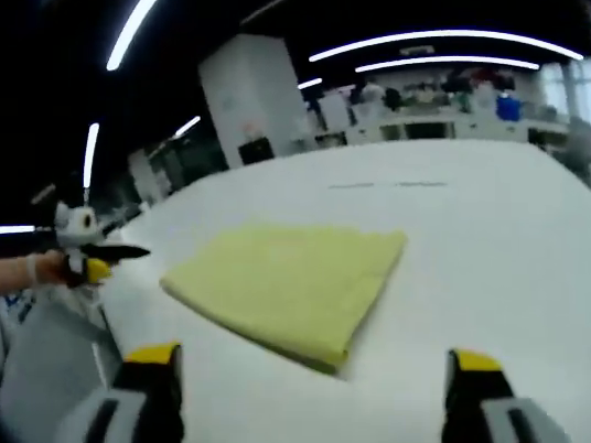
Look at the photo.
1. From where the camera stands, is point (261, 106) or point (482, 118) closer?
Point (482, 118).
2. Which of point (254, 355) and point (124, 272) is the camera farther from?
Point (124, 272).
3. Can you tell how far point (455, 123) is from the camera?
168cm.
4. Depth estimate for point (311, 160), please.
97cm.
